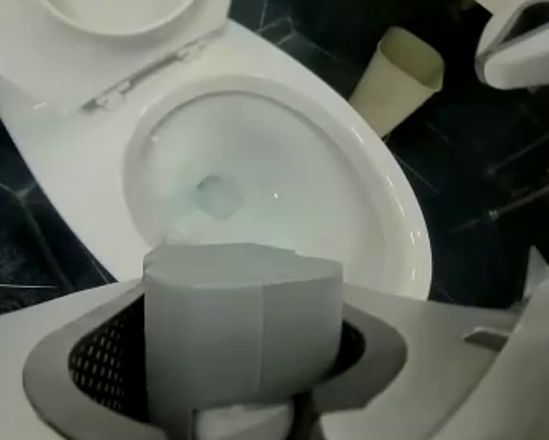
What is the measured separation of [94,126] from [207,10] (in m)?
0.223

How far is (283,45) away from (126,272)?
3.601ft

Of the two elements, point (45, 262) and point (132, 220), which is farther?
point (45, 262)

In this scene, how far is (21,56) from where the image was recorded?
0.102 meters

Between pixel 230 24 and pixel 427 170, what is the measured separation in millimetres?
868

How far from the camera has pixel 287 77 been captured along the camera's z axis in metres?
0.329

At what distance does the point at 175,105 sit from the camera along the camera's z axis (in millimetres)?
299

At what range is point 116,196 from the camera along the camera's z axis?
22.5 cm

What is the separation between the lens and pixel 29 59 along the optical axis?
11.0 centimetres

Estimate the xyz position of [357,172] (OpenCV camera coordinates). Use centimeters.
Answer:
(12.1, -6.4, 34.5)

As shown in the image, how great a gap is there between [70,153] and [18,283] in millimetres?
333

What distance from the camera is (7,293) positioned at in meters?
0.264

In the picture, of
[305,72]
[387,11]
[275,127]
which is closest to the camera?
[305,72]

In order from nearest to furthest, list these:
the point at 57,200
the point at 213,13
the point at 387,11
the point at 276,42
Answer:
the point at 57,200, the point at 213,13, the point at 387,11, the point at 276,42

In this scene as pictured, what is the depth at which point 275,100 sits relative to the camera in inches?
13.74

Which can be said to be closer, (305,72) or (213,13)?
(213,13)

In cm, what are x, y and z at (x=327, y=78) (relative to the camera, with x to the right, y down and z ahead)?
(24.7, -56.6, 89.6)

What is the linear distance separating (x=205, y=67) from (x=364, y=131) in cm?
25.4

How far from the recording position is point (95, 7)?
0.475 feet

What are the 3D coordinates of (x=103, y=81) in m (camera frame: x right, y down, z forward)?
(-0.191, -0.150, 0.195)

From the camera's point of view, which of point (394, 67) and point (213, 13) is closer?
point (213, 13)

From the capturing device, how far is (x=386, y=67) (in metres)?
0.543

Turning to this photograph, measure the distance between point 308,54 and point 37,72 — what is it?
106.4 centimetres
